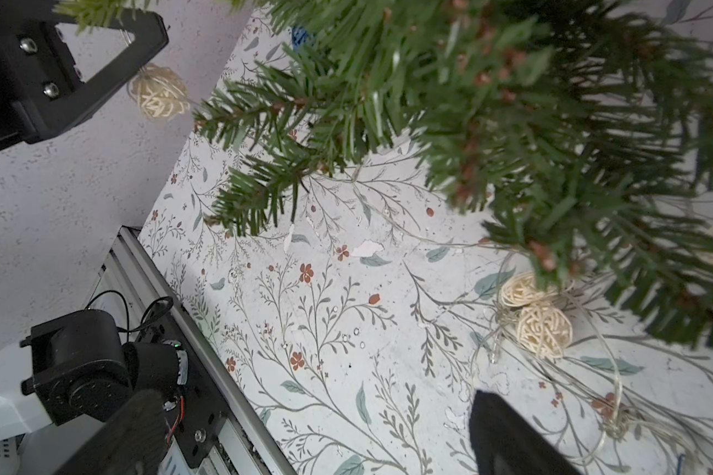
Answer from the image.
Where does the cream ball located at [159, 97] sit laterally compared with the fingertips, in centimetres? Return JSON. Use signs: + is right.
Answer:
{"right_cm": -9.2}
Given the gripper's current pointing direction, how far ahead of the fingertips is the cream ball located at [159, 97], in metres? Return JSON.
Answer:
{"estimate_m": 0.148}
